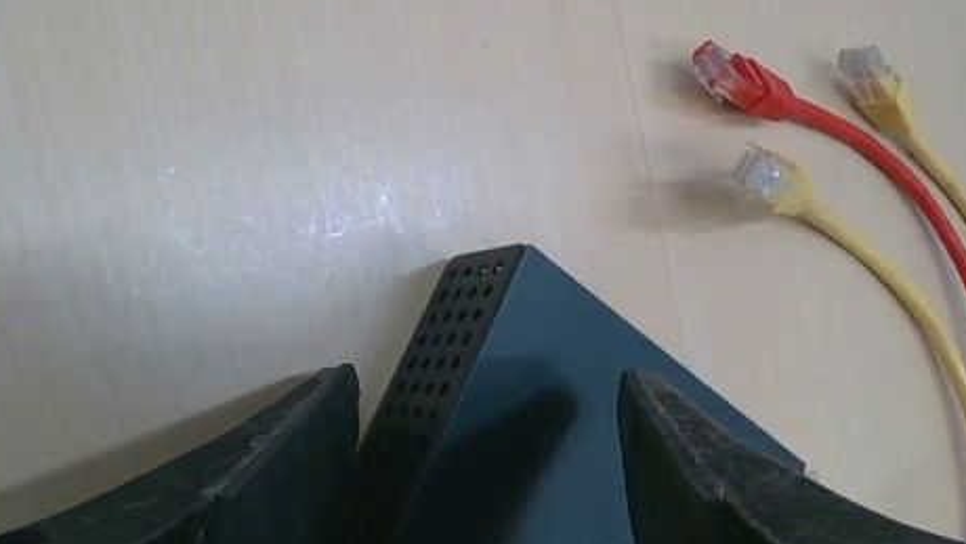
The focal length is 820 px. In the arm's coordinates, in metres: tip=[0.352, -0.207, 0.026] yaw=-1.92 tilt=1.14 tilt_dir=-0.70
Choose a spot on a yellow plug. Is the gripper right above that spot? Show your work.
Yellow plug: at (880, 95)
Going straight down, the gripper lands at: (484, 384)
Gap right in the image ≈ 0.168 m
Gap up in the image ≈ 0.097 m
Image right, in the arm's axes = (cos(yaw), sin(yaw)) = (cos(-1.92), sin(-1.92)) = (-0.342, -0.940)
Image up, in the arm's axes = (-sin(yaw), cos(yaw)) = (0.940, -0.342)
Move = gap right · image right + gap up · image up = 0.168 · (-0.342, -0.940) + 0.097 · (0.940, -0.342) = (0.034, -0.191) m
Target = tip + move = (0.352, -0.207) + (0.034, -0.191) = (0.386, -0.398) m
Distance to move = √(0.034² + (-0.191)²) = 0.194 m
Lined up (within 0.02 m)? 0.194 ≥ 0.02, so no
